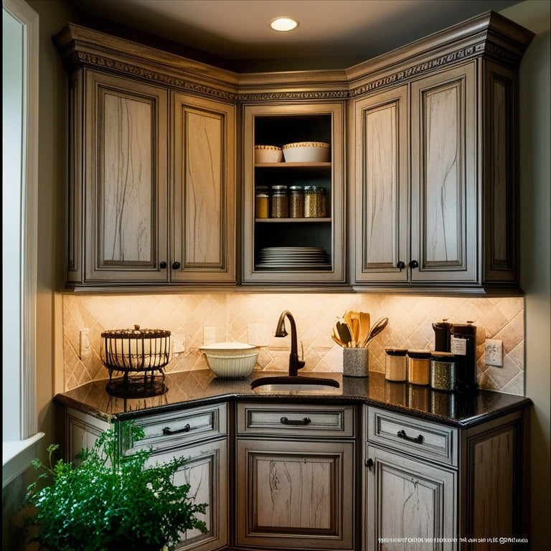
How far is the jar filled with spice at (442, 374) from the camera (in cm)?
234.0
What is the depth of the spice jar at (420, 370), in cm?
246.5
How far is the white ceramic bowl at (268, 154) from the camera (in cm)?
277.3
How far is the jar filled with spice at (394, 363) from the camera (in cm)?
256.4
